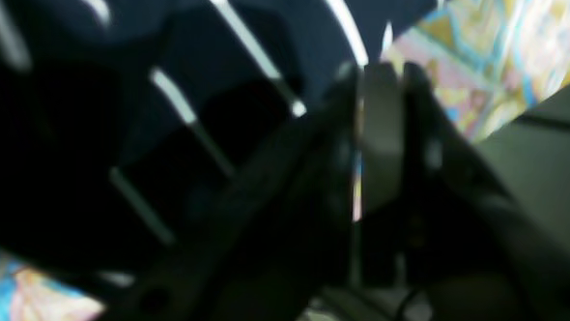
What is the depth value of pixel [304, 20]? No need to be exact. I'd say 18 centimeters.
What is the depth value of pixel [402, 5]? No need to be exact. I'd say 20 centimeters.
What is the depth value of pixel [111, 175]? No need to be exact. I'd say 17 centimeters.
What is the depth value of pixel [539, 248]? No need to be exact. I'd say 7 centimeters.
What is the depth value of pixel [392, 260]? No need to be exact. I'd say 10 centimeters.
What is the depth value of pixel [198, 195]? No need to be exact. I'd say 19 centimeters.
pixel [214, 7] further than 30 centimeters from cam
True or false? false
